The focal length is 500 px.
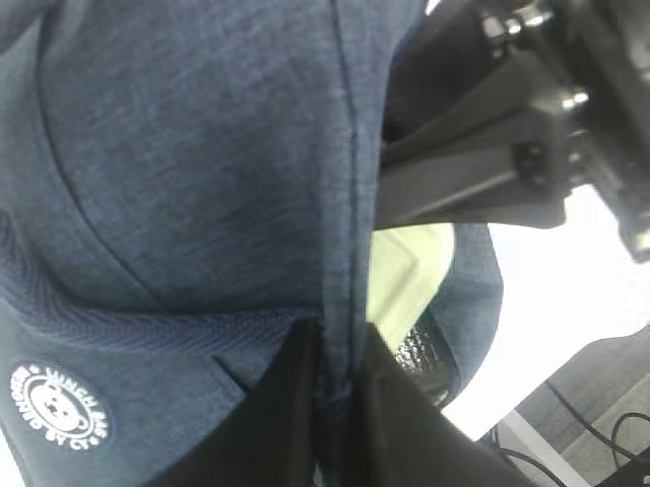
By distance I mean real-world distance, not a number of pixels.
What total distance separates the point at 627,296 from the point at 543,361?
0.10 m

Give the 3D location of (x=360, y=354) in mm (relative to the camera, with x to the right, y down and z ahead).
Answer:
(7, 25, 98)

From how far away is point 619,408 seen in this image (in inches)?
54.52

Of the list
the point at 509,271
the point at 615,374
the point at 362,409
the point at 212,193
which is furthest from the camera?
the point at 615,374

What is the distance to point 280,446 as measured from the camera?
2.77 inches

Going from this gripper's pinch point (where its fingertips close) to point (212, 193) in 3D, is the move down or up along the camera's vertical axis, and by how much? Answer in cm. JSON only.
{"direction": "up", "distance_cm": 4.0}

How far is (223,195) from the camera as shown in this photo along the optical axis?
0.399 feet

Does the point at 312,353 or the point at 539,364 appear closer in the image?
the point at 312,353

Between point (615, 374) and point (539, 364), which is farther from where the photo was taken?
point (615, 374)

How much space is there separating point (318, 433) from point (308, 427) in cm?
1.6

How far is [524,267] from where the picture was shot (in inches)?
15.91

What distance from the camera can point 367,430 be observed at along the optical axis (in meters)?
0.08

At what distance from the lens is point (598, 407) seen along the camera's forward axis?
4.491ft

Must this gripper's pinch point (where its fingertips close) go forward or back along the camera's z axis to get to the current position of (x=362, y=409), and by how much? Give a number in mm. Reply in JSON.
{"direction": "back", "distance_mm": 35}

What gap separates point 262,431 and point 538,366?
0.40 meters

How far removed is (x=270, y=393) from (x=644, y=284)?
1.466 feet

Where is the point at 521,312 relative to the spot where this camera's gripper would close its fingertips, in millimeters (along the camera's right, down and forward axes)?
(156, 38, 285)

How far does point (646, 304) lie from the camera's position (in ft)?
1.44

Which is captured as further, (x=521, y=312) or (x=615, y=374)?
(x=615, y=374)

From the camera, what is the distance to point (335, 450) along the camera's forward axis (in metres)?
0.10

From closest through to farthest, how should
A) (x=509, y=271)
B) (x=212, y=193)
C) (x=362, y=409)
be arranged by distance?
1. (x=362, y=409)
2. (x=212, y=193)
3. (x=509, y=271)

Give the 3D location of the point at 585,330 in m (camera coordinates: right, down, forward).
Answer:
(0.220, 0.087, 0.427)

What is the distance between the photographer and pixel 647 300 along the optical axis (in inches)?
17.23

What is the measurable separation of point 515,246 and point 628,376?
4.137ft

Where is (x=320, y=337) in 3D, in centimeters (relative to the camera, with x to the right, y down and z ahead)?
(-0.1, 2.4, 10.8)

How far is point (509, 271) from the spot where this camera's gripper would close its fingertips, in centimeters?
31.6
